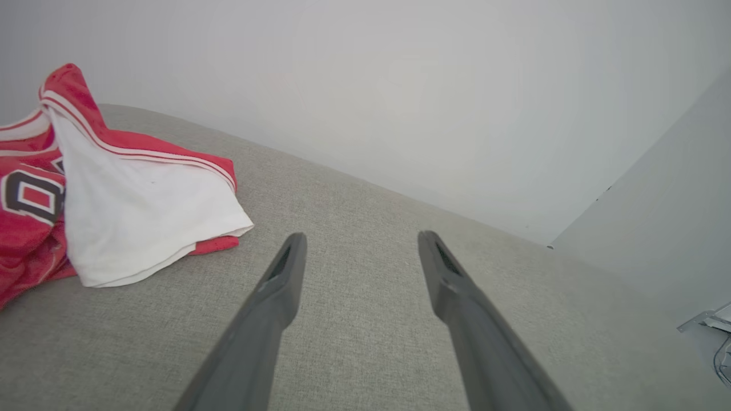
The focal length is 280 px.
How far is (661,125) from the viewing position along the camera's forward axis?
1.922ft

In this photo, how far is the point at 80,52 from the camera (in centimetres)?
49.0

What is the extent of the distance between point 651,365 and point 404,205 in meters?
0.40

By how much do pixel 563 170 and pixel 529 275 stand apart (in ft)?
1.22

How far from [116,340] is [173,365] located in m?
0.04

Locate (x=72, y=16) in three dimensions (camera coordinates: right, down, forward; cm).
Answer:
(-51.0, -31.7, 45.8)

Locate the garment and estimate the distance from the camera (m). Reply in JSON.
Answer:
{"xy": [131, 211], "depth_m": 0.211}

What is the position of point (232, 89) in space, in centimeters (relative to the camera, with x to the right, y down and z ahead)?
(-24.9, -20.6, 53.4)

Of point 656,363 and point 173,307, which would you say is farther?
point 656,363

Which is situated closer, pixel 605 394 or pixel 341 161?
pixel 605 394

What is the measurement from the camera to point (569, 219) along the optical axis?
726 millimetres

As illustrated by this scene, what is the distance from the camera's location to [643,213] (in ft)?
2.36

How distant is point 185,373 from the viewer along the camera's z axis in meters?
0.17

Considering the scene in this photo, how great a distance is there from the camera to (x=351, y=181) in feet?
1.42

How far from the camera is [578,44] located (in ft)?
1.63

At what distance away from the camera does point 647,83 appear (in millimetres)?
537

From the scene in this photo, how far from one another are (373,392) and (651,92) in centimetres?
77.1

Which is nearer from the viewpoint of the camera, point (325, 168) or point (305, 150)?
point (325, 168)
